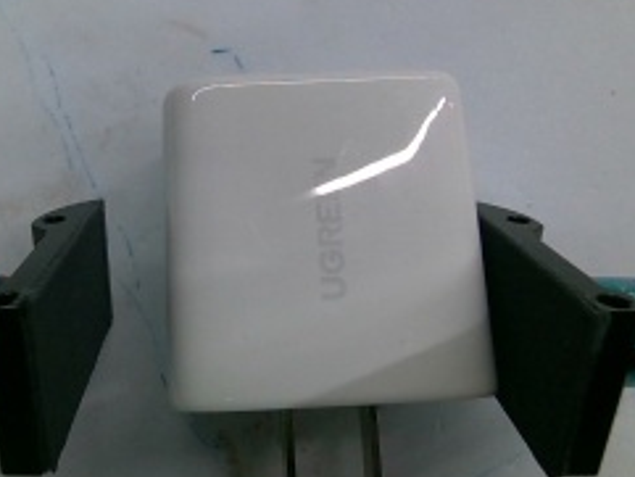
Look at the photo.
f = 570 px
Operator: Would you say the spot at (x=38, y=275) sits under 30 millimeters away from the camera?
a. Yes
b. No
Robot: b
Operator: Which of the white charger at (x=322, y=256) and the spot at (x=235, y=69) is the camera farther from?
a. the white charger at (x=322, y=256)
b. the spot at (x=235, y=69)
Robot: b
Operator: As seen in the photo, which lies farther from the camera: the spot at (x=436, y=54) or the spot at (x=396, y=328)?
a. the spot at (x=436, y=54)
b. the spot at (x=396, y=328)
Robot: a
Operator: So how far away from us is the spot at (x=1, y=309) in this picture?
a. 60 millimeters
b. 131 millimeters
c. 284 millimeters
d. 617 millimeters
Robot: a
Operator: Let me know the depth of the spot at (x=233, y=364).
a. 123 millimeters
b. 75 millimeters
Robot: b
